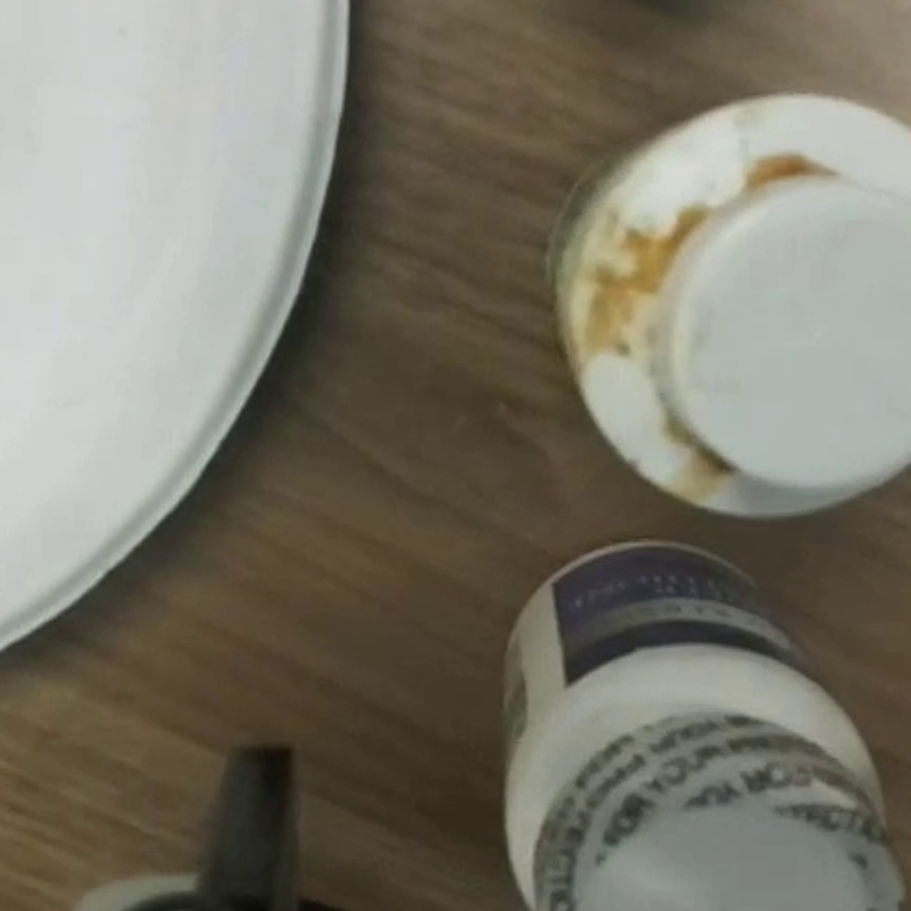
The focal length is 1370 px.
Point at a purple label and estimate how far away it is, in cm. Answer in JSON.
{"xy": [649, 595], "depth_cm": 18.9}
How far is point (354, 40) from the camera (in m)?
0.203
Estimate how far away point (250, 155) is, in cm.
19.2
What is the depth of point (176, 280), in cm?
20.0
